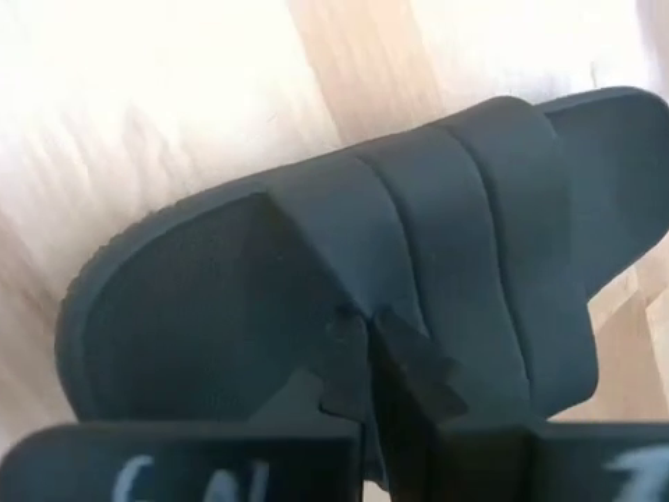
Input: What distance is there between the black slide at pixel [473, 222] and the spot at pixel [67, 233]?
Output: 10.7 cm
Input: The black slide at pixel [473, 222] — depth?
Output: 12.5 cm
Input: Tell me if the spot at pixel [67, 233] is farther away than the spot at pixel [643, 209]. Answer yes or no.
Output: no
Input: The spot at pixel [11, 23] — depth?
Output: 10.7 cm
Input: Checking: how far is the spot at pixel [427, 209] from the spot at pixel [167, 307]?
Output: 7.1 cm
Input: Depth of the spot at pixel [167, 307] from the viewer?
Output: 11.5 cm
